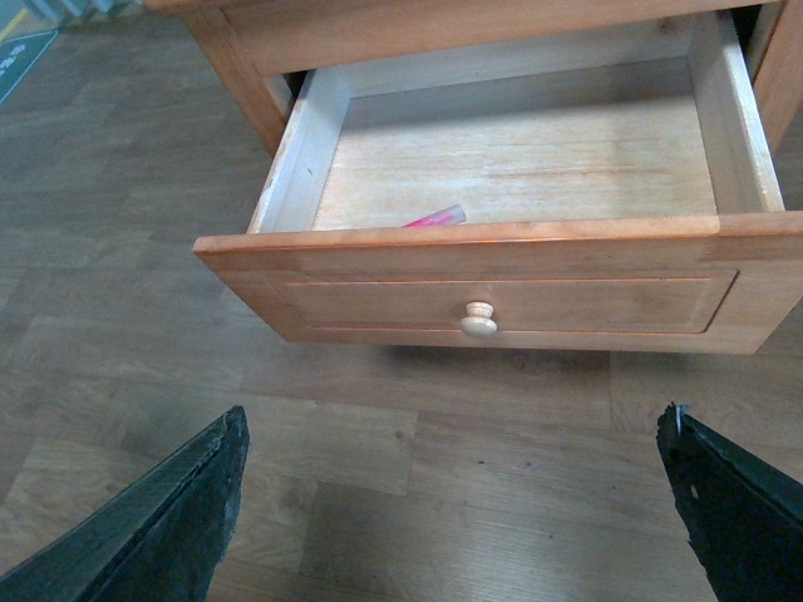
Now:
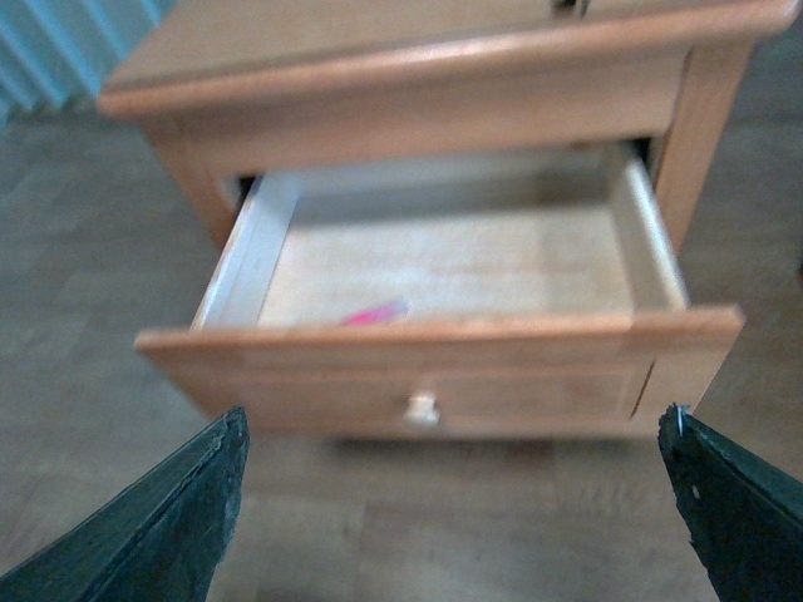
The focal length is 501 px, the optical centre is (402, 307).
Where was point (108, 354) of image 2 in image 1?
[172, 264]
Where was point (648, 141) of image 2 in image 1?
[756, 13]
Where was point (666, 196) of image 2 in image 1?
[770, 82]
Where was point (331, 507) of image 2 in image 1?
[386, 412]
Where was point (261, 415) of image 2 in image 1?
[318, 321]
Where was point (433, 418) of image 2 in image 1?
[490, 327]
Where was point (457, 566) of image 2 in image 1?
[507, 471]
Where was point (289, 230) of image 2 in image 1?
[341, 132]
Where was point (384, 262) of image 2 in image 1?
[441, 166]
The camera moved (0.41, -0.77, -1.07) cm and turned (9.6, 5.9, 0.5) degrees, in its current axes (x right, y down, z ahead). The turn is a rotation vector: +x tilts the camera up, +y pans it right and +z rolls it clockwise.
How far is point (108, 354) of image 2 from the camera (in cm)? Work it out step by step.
Same point in image 1: (172, 264)
Lens distortion: small
With the camera's turn undone = (172, 264) rotated by (-9.6, -5.9, -0.5) degrees = (106, 351)
Shift in y = 351 - 354 = -3 px, too small to triangulate
Depth by eye: about 90.2 cm
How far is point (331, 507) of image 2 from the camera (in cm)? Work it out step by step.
Same point in image 1: (386, 412)
Lens distortion: small
With the camera's turn undone = (386, 412) rotated by (-9.6, -5.9, -0.5) degrees = (333, 506)
Shift in x = 333 - 331 = 2 px, too small to triangulate
Depth by eye: about 65.1 cm
